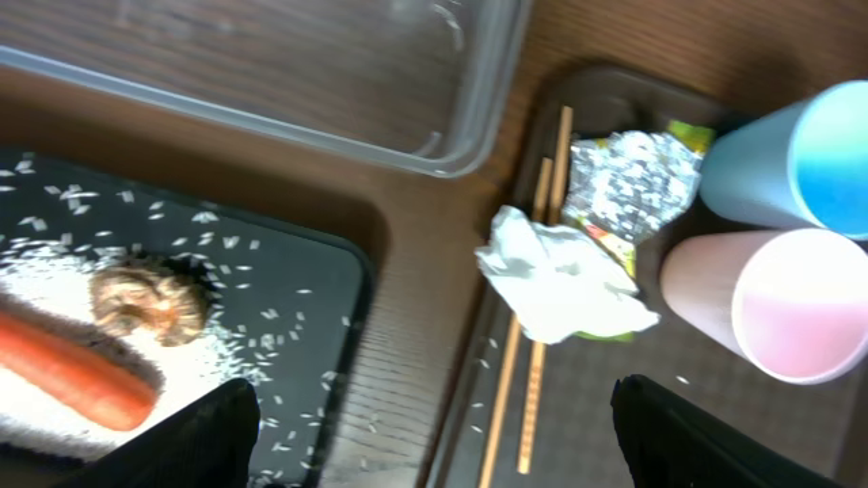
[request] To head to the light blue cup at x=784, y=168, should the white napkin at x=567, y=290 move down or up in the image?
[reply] up
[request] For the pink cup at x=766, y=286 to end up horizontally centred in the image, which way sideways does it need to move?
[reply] left
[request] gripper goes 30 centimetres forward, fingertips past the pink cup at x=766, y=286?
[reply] yes
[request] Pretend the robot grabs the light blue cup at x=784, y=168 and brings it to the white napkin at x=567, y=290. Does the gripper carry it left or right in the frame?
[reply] left
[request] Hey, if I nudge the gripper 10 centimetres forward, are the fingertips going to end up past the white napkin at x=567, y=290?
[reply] no
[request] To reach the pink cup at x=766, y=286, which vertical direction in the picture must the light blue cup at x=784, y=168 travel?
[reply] down
